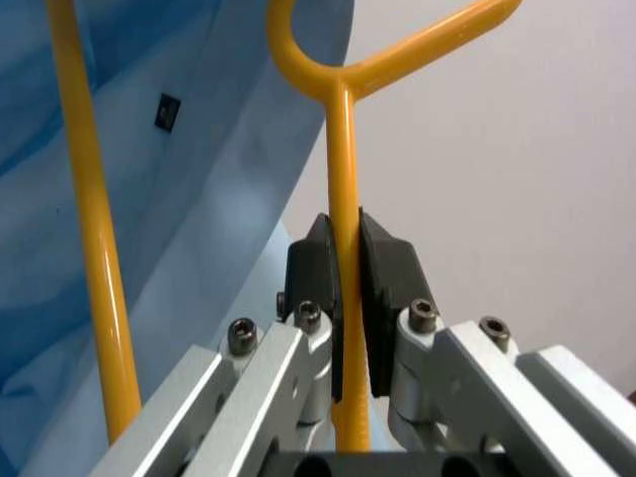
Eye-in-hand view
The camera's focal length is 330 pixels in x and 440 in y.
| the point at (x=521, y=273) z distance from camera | 57.2cm |
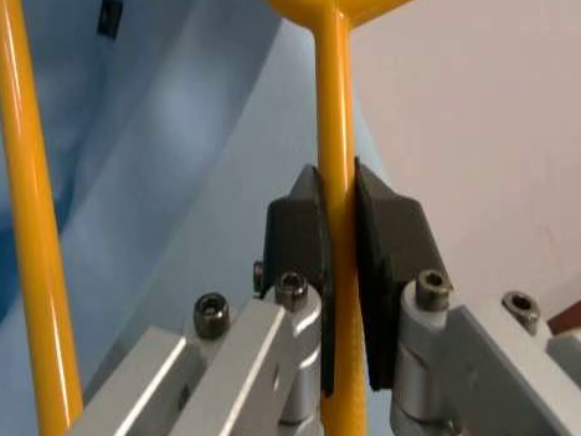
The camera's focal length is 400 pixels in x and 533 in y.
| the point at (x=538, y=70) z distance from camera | 53.4cm |
